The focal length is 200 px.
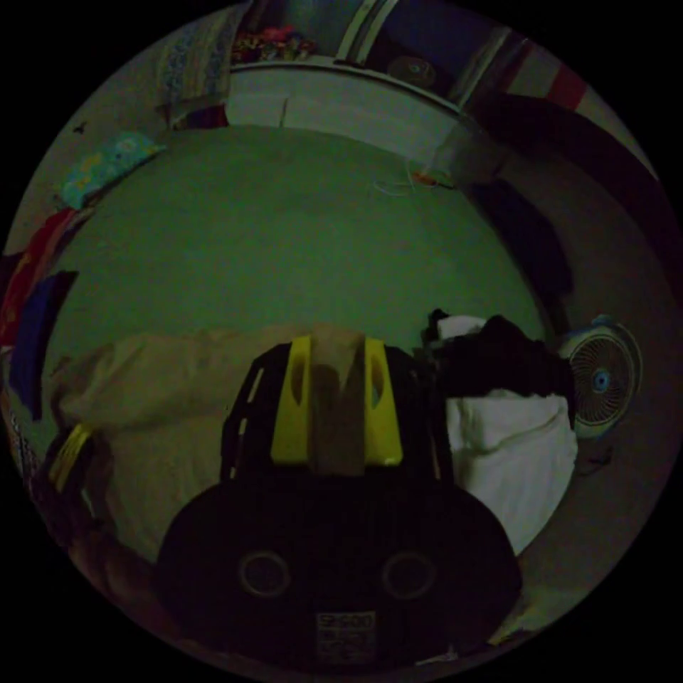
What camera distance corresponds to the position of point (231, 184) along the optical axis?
1.345 feet

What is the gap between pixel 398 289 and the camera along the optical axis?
15.31 inches

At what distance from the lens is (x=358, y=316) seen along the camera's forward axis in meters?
0.339

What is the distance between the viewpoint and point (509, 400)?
141 mm

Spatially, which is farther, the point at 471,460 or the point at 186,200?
the point at 186,200

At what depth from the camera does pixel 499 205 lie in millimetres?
767

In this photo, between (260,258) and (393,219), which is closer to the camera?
(260,258)

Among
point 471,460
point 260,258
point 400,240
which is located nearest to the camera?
point 471,460

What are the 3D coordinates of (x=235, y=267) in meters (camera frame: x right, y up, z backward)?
(-0.191, 0.142, -0.315)

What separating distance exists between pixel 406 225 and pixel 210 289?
20.53 inches

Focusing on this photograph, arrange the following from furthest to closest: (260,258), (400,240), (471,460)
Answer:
(400,240), (260,258), (471,460)

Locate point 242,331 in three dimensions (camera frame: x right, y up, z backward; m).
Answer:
(-0.149, 0.024, -0.278)

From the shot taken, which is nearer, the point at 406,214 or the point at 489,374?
the point at 489,374

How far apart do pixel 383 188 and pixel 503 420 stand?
0.769 m

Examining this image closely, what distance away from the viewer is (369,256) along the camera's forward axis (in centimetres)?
40.5

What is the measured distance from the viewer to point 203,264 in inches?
11.87

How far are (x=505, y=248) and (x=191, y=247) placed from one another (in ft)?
3.967

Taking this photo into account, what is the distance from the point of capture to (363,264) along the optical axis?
39.0cm

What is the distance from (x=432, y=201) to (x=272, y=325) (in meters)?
0.814

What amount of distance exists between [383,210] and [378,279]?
0.973 feet

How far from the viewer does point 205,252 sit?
0.311m

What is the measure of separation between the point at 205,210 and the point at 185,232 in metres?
0.086

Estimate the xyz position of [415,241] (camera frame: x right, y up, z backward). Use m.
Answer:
(0.199, 0.285, -0.479)
